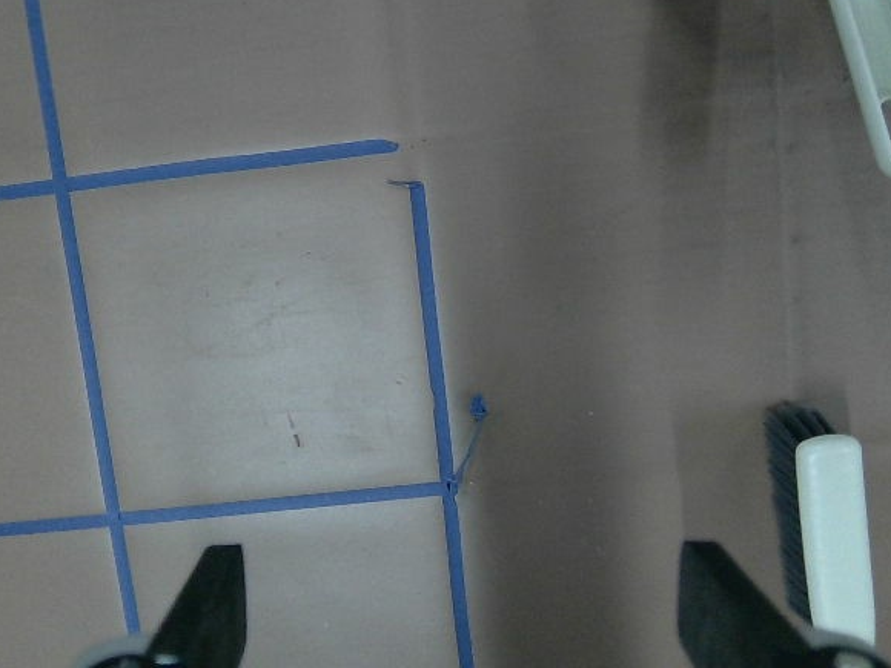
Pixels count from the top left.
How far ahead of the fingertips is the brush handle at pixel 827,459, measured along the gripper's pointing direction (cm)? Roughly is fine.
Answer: 27 centimetres
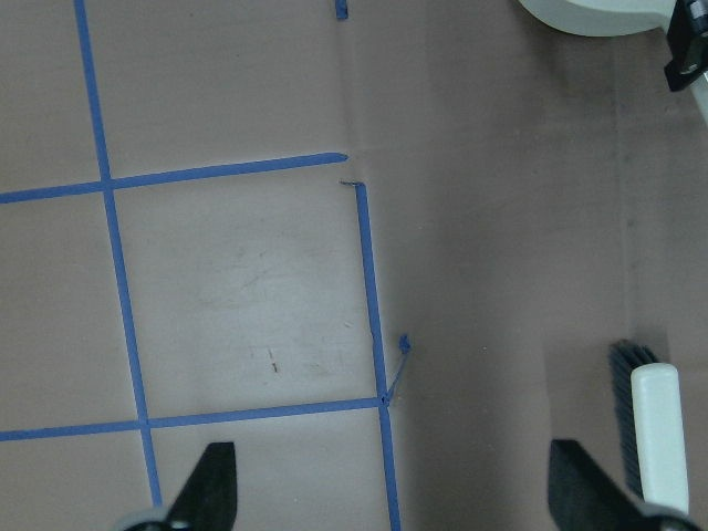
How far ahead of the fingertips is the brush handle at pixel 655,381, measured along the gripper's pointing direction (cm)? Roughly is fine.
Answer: 27 centimetres
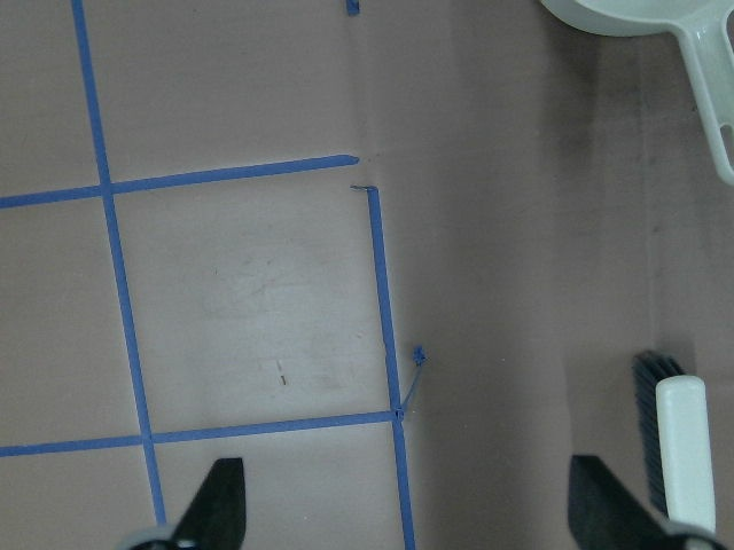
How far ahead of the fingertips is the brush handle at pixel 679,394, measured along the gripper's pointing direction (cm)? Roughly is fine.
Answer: 27 centimetres
